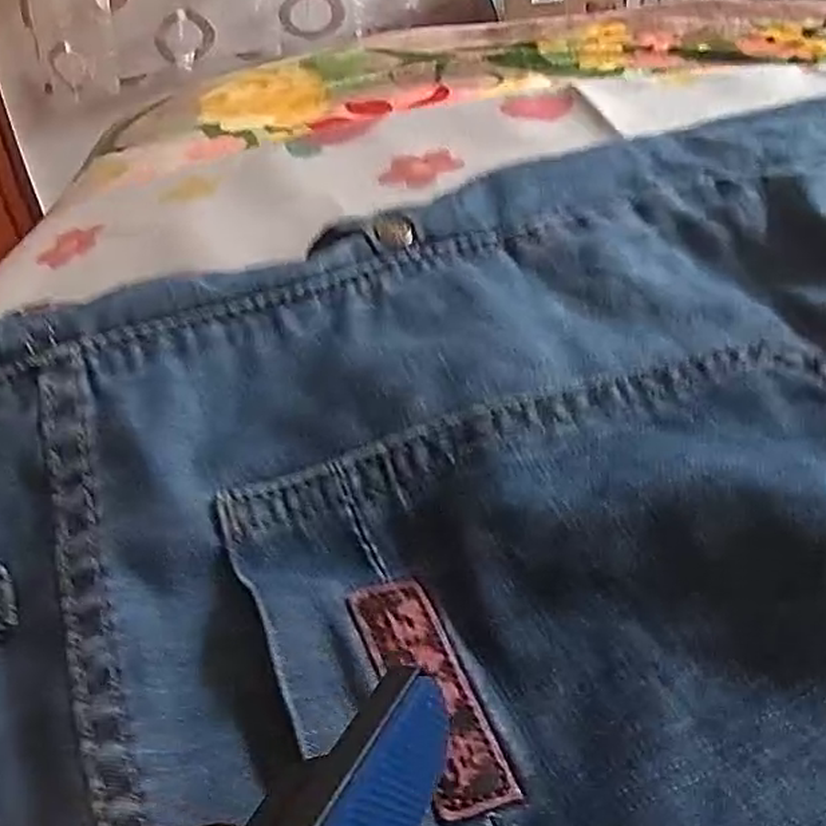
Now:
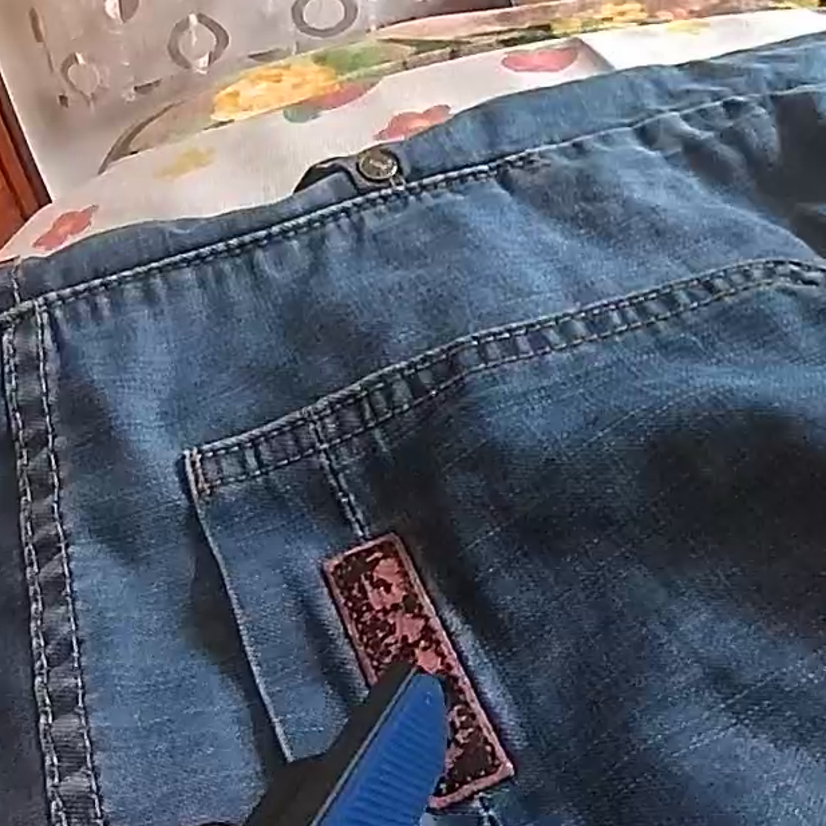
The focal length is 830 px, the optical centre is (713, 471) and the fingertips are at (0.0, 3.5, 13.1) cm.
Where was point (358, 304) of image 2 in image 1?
[381, 367]
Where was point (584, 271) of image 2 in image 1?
[587, 343]
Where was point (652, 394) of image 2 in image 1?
[651, 467]
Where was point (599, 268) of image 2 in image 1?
[600, 341]
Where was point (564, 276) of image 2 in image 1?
[569, 348]
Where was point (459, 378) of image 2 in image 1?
[476, 445]
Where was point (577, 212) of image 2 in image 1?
[580, 285]
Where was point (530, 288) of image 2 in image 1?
[539, 360]
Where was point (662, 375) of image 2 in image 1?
[659, 450]
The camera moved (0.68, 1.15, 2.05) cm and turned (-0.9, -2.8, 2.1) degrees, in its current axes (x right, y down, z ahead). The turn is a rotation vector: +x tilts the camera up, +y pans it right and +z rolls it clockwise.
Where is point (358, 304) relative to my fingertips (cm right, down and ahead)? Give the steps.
In image 1: (381, 367)
Lens distortion: too large to triangulate
Depth by eye: about 14.7 cm
Right of the camera: about -6.8 cm
Down from the camera: about -3.2 cm
From the fingertips = (right, down, depth) - fingertips = (-6.8, -3.2, 14.7) - (0.0, 3.5, 13.1) = (-6.8, -6.7, 1.6) cm
Would the fingertips close on that exact spot? no
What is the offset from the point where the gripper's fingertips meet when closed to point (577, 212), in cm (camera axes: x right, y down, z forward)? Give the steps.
In image 1: (580, 285)
Lens distortion: too large to triangulate
Depth by eye: about 16.9 cm
Right of the camera: about -2.9 cm
Down from the camera: about -5.5 cm
From the fingertips = (right, down, depth) - fingertips = (-2.9, -5.5, 16.9) - (0.0, 3.5, 13.1) = (-2.9, -9.0, 3.8) cm
Would the fingertips close on that exact spot? no
